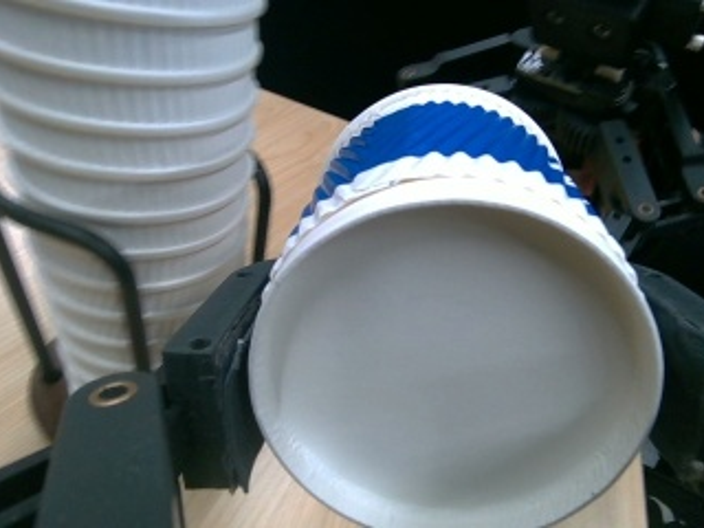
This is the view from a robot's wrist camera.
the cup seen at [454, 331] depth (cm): 7.4
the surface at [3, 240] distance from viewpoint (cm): 18.9
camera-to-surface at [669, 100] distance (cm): 17.1
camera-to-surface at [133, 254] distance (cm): 16.1
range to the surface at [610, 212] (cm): 16.9
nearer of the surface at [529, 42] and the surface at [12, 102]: surface at [12, 102]
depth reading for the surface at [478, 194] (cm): 6.3
